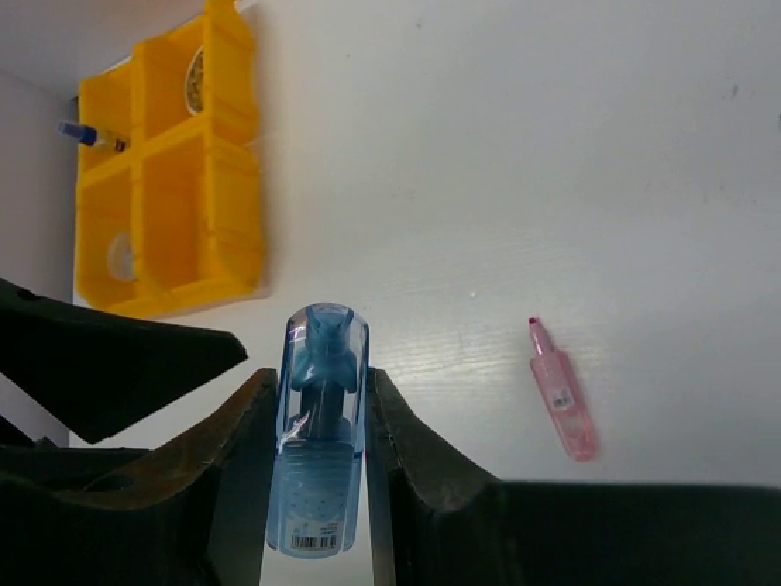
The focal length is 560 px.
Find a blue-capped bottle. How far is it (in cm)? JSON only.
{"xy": [312, 517], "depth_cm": 15.5}
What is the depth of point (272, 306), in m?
0.597
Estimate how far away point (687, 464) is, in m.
0.377
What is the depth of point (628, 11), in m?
0.428
